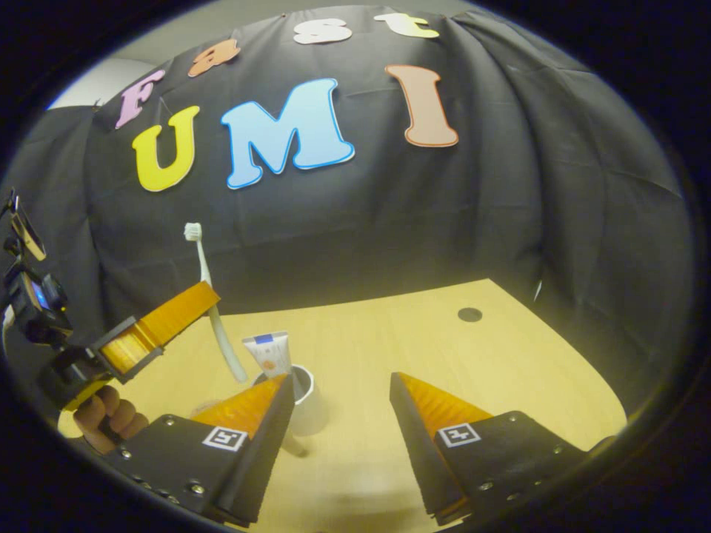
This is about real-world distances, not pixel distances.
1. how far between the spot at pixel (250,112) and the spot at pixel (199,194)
0.297 m.
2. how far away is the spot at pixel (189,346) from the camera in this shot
0.415 m.
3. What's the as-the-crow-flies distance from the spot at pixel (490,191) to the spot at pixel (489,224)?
0.103 m.
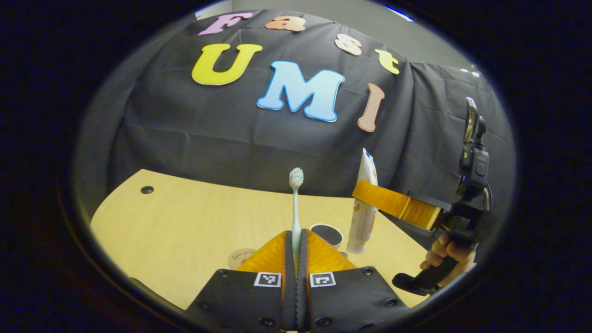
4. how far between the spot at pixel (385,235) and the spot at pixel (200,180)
0.963 m.
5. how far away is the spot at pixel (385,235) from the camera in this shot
0.500 m.
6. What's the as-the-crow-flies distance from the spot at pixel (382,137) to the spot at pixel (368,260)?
0.820 m.
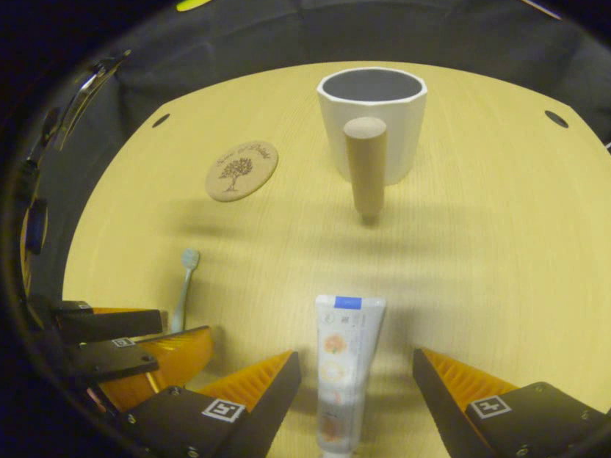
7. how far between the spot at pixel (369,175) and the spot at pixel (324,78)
0.108 m.
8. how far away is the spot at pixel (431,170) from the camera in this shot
0.194 m.
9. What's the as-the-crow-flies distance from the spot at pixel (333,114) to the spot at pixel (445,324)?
0.187 m.
